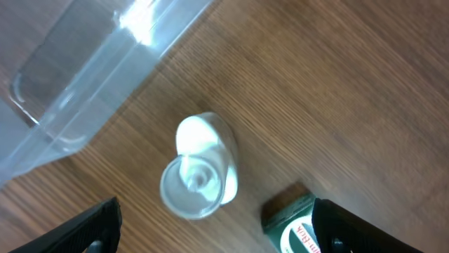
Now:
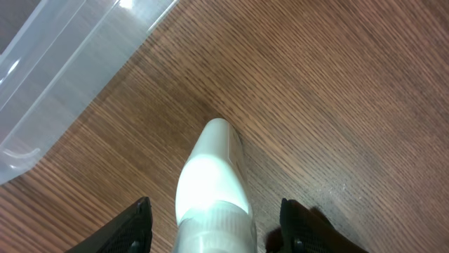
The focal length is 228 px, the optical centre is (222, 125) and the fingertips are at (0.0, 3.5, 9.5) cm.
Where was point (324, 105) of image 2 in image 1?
[298, 96]
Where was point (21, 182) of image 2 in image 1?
[69, 163]
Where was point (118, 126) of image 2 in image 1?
[144, 117]
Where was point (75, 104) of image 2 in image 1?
[114, 102]
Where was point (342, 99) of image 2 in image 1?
[312, 92]
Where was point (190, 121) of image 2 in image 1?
[198, 111]
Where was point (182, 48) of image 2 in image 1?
[192, 59]
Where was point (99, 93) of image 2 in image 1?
[131, 93]
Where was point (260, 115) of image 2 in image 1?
[250, 106]
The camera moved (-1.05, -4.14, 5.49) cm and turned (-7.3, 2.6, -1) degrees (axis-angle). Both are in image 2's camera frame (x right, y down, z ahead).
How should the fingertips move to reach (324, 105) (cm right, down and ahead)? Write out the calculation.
In image 1: (298, 96)
Lens distortion: small
Without the rotation = (298, 96) rotated by (7.3, -2.6, 1) degrees = (289, 68)
Disparity in y = 68 - 105 = -37 px
Pixels from centre = 68 - 125 = -57 px
Depth = (focal length * move down - pixels from centre * move ahead) / disparity = (228 * (-4.14) - (-57) * 5.49) / (-37) = (-943.92 - (-312.93)) / (-37) = -630.99 / (-37) = 17.1 cm
Right of the camera = (x - centre x) * depth / focal length = (324 - 222) * 17.1 / 228 = 7.7 cm
Down from the camera = (y - centre y) * depth / focal length = (105 - 125) * 17.1 / 228 = -1.5 cm
Offset = (right, down, depth) - fingertips = (7.7, -1.5, 17.1) - (0.0, 3.5, 9.5) = (7.7, -5.0, 7.6) cm
Is that point where the fingertips would close? no
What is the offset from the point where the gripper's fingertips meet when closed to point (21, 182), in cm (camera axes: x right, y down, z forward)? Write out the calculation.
In image 1: (69, 163)
Lens distortion: small
Without the rotation = (69, 163) rotated by (7.3, -2.6, 1) degrees = (55, 132)
Disparity in y = 132 - 182 = -50 px
Pixels from centre = 132 - 125 = 7 px
Depth = (focal length * move down - pixels from centre * move ahead) / disparity = (228 * (-4.14) - 7 * 5.49) / (-50) = (-943.92 - 38.43) / (-50) = -982.35 / (-50) = 19.6 cm
Right of the camera ≈ -17.5 cm
Down from the camera ≈ 4.9 cm
Offset = (right, down, depth) - fingertips = (-17.5, 4.9, 19.6) - (0.0, 3.5, 9.5) = (-17.5, 1.4, 10.1) cm
Is that point where the fingertips would close? no
